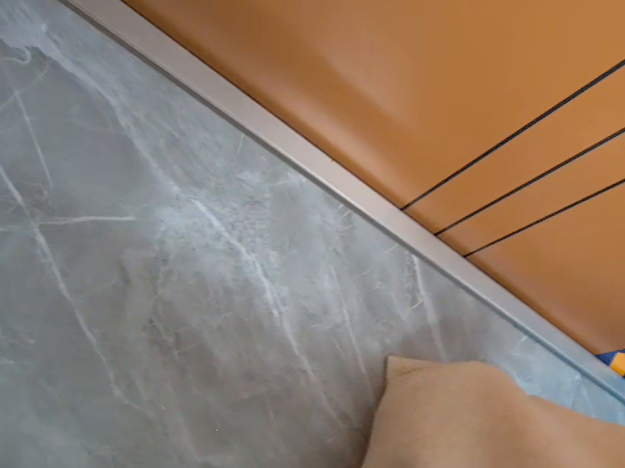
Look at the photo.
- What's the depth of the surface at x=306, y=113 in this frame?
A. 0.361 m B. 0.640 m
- A. 0.361 m
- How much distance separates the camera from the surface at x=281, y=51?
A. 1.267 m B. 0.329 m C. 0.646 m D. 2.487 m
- B. 0.329 m
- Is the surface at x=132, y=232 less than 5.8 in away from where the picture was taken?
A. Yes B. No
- B. No
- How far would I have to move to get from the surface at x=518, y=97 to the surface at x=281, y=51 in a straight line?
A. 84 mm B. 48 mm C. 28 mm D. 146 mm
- D. 146 mm
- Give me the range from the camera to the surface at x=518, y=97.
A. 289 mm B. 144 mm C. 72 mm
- A. 289 mm
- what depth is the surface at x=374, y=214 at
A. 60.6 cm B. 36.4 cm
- B. 36.4 cm
